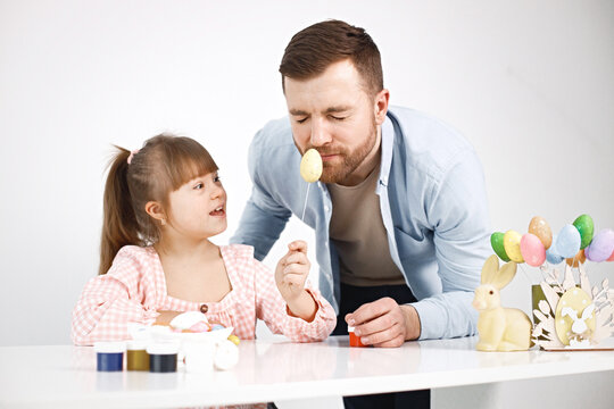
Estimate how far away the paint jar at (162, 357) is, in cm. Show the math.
Opposite edges: (147, 352), (178, 352)
Actual span ≈ 4.7 cm
Apparent span = 178 - 147 = 31 px
Focal length ≈ 720 px
Depth = focal length × actual span / apparent span = 720 × 4.7 / 31 = 109.2 cm
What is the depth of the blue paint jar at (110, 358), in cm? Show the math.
Opposite edges: (95, 354), (125, 354)
Actual span ≈ 4.7 cm
Apparent span = 125 - 95 = 30 px
Depth = focal length × actual span / apparent span = 720 × 4.7 / 30 = 112.8 cm
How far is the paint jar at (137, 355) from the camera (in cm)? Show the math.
Opposite edges: (137, 339), (137, 371)
Actual span ≈ 5.0 cm
Apparent span = 371 - 339 = 32 px
Depth = focal length × actual span / apparent span = 720 × 5.0 / 32 = 112.5 cm
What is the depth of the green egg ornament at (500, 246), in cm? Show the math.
Opposite edges: (497, 231), (504, 261)
Actual span ≈ 6.2 cm
Apparent span = √((504 - 497)² + (261 - 231)²) = 31 px
Depth = focal length × actual span / apparent span = 720 × 6.2 / 31 = 144.0 cm
